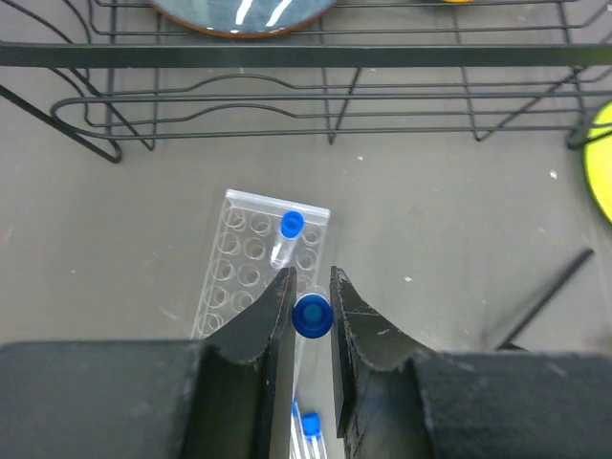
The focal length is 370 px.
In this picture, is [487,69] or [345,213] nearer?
[345,213]

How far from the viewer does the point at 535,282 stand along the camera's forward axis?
301 mm

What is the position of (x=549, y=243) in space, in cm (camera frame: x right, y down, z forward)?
(19.8, 1.1, 30.8)

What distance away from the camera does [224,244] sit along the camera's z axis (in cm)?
29.2

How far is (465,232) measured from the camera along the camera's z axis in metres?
0.306

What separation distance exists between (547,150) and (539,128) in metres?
0.021

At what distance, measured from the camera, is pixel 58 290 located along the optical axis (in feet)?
0.917

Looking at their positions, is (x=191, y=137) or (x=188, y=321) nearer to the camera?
(x=188, y=321)

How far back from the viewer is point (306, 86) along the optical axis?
314 millimetres

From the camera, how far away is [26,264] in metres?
0.282

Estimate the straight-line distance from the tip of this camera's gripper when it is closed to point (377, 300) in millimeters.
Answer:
155

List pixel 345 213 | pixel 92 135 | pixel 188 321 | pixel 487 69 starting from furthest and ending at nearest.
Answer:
1. pixel 487 69
2. pixel 345 213
3. pixel 188 321
4. pixel 92 135

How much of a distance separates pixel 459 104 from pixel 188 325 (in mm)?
291

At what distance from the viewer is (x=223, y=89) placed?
0.316m

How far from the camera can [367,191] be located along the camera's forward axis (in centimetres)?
30.8

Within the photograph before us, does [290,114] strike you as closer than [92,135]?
No

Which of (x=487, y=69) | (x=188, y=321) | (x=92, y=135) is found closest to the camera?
(x=92, y=135)

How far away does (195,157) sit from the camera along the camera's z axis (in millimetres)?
305

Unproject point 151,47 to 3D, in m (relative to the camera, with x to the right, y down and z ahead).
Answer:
(-0.065, -0.074, 0.150)

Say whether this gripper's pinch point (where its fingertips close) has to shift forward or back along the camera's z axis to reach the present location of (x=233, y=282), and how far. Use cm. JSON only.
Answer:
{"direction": "forward", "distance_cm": 13.6}

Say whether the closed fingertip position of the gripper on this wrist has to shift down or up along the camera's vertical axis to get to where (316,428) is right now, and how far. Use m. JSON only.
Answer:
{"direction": "down", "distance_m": 0.121}

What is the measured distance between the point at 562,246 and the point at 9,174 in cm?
45.4

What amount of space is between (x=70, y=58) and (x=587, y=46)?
22.3 cm

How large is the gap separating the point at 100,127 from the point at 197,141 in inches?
2.85

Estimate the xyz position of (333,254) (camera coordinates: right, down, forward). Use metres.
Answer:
(0.018, 0.020, 0.296)

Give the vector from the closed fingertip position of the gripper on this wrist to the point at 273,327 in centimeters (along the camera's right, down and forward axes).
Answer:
(-1.0, 0.4, -6.2)

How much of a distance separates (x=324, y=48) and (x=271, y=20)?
0.160m
